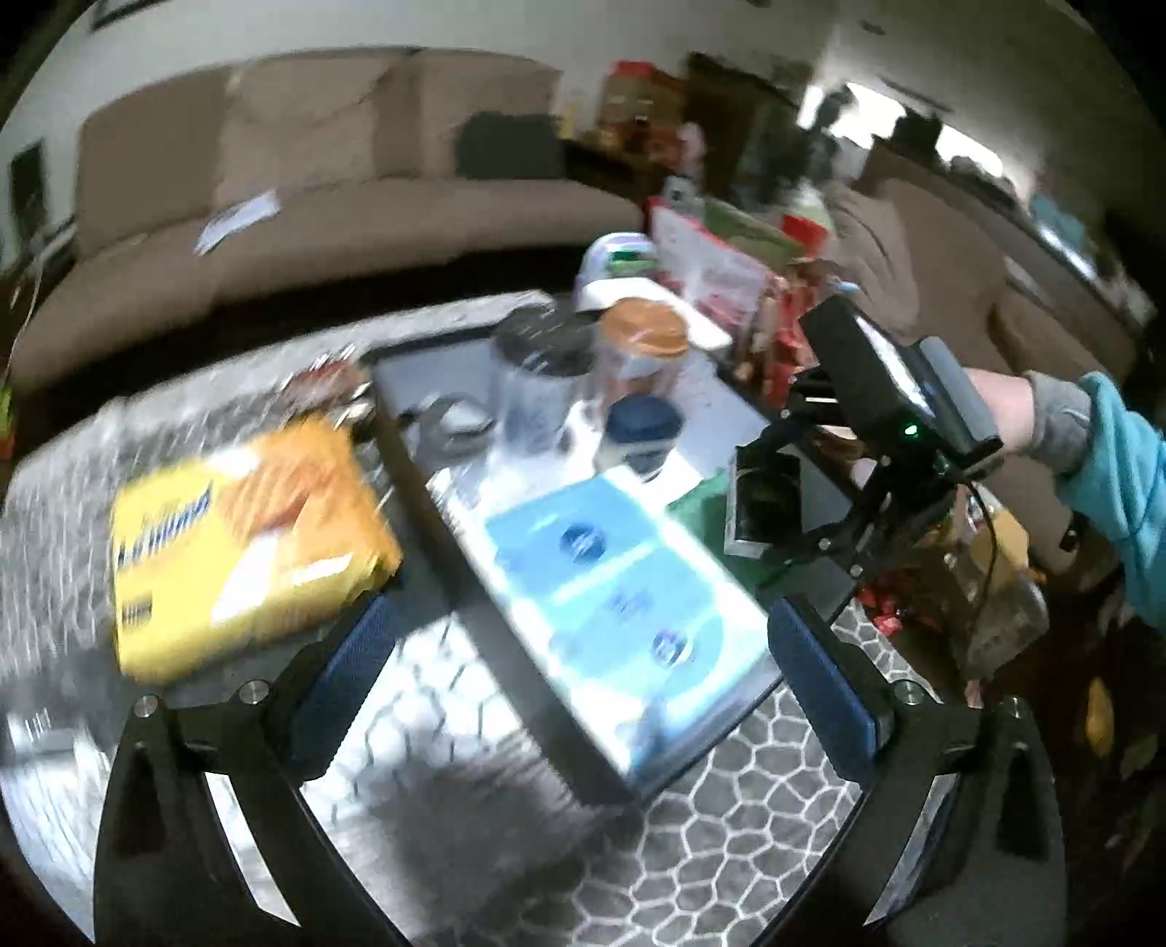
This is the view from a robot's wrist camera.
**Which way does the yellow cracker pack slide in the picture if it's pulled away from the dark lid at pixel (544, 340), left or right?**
left

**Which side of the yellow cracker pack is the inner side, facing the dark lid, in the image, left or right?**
right

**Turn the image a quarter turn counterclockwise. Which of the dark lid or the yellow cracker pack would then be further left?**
the dark lid

